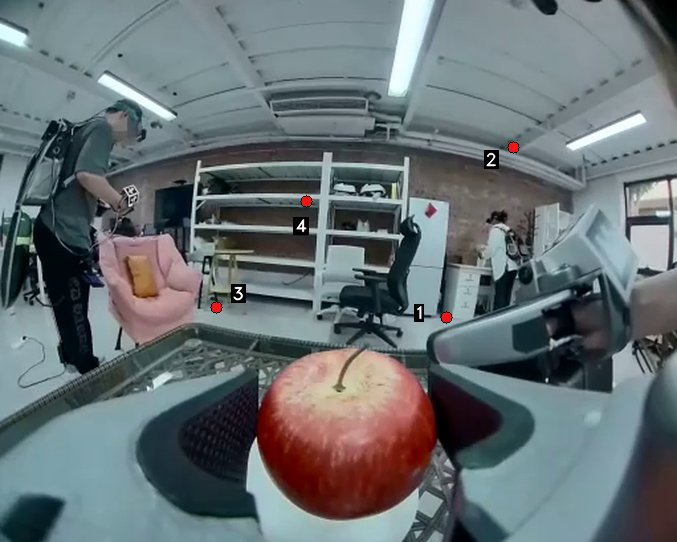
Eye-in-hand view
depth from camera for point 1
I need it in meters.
2.67
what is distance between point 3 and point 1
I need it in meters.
3.17
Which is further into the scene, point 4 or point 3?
point 4
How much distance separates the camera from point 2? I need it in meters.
2.48
